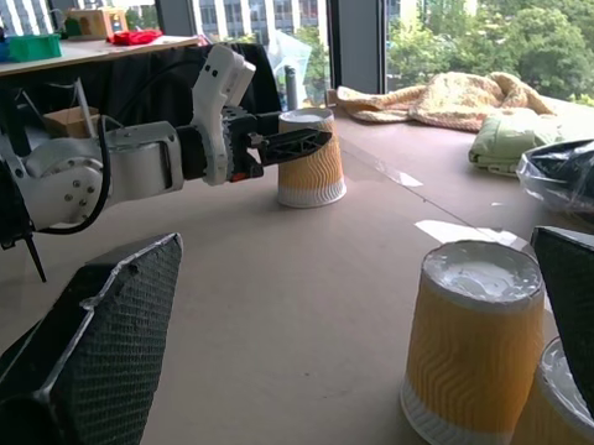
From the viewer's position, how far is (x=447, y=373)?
0.223 m

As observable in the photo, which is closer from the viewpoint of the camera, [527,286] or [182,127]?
[527,286]

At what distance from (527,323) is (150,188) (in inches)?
11.84

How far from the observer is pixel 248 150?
436 mm

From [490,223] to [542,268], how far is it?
0.339m

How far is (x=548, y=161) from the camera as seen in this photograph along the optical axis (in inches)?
15.09

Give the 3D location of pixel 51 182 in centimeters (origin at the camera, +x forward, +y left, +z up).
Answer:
(35.6, 17.7, 2.9)

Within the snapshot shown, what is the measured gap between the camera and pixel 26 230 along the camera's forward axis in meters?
0.356

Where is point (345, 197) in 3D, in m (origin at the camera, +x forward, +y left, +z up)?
(0.490, -0.048, 0.026)

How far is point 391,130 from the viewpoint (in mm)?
664

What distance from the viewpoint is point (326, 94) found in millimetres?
825

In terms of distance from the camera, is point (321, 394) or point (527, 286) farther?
point (321, 394)

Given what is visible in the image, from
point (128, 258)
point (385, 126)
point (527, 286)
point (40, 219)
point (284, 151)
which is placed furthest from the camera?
point (385, 126)

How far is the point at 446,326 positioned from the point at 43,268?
34.6cm

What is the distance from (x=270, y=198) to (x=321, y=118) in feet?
0.319

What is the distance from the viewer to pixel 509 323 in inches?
8.06

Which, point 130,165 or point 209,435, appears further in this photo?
point 130,165

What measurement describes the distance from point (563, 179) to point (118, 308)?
15.31 inches

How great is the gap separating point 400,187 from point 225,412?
29.8cm

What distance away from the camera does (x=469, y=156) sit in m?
0.531

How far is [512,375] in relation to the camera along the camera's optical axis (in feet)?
0.697

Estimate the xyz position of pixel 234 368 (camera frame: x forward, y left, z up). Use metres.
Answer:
(0.301, 0.037, -0.087)

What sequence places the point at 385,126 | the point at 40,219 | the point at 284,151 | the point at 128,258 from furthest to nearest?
the point at 385,126, the point at 284,151, the point at 40,219, the point at 128,258
